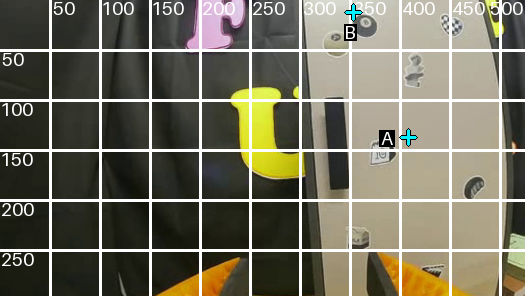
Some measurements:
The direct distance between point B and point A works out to 29.5 cm.
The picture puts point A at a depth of 55.6 cm.
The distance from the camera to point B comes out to 56.2 cm.
